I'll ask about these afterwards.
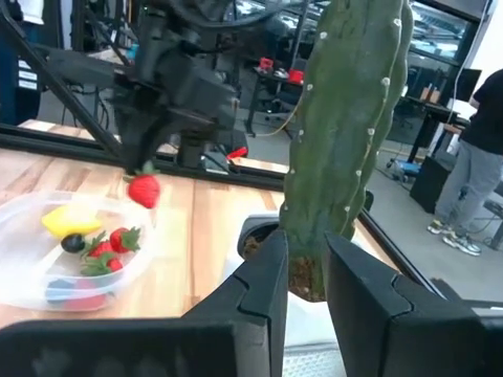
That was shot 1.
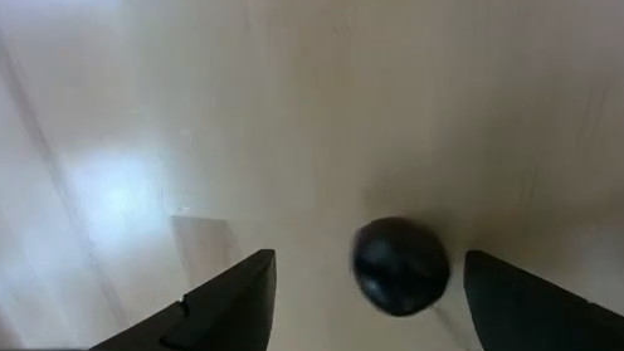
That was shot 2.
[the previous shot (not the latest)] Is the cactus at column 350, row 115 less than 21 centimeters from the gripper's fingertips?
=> yes
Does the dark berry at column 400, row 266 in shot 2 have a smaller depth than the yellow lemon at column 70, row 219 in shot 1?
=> yes
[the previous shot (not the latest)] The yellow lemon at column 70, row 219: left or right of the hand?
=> left
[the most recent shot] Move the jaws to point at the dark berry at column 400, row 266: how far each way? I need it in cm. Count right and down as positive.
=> [0.7, -0.1]
